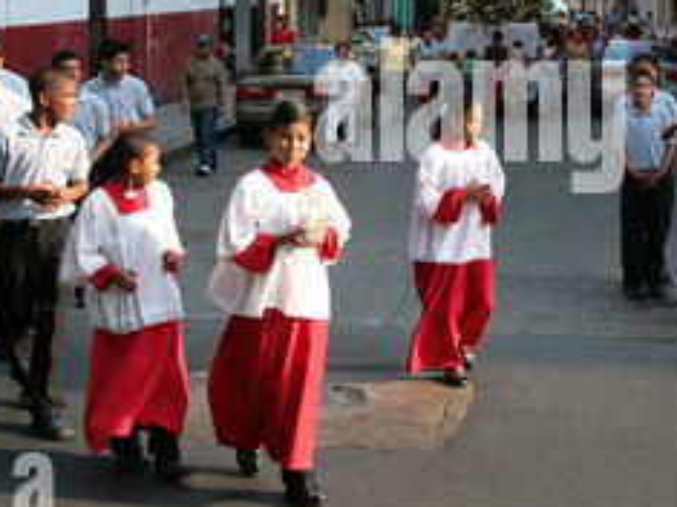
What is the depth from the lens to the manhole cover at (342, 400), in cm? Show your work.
Edge pixels: (321, 398), (369, 398)
Actual size across the view: about 24.1 cm
Size in the image = 369 - 321 = 48 px
Focal length: about 1390 px
Distance = focal length * actual size / size in the image = 1390 * 24.1 / 48 = 697.9 cm
